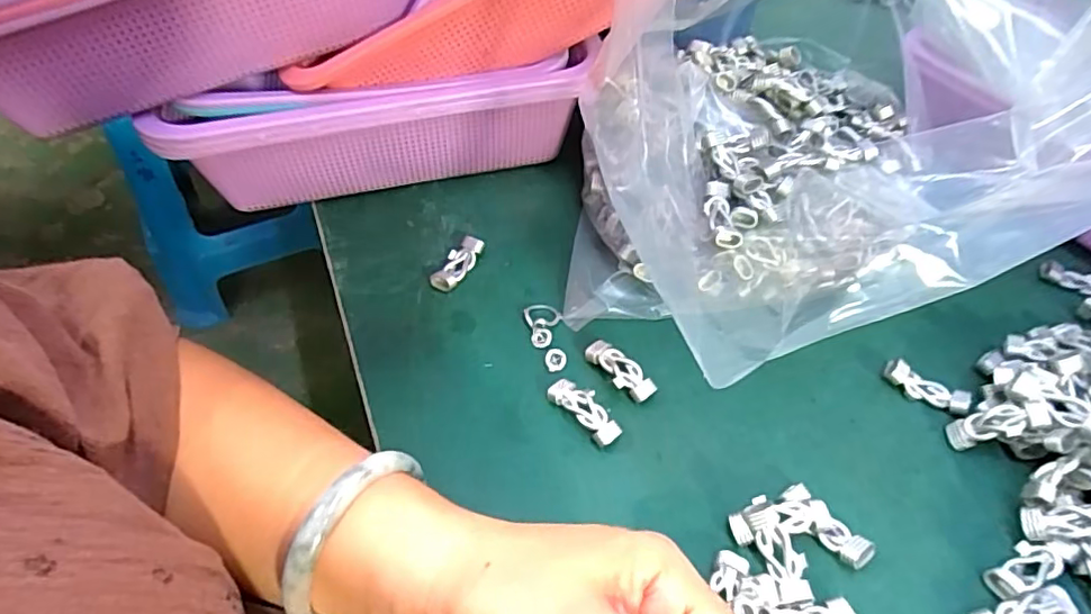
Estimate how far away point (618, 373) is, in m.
0.363
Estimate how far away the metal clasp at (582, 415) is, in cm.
35.1
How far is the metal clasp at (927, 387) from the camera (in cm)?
36.3
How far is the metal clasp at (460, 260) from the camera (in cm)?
42.5
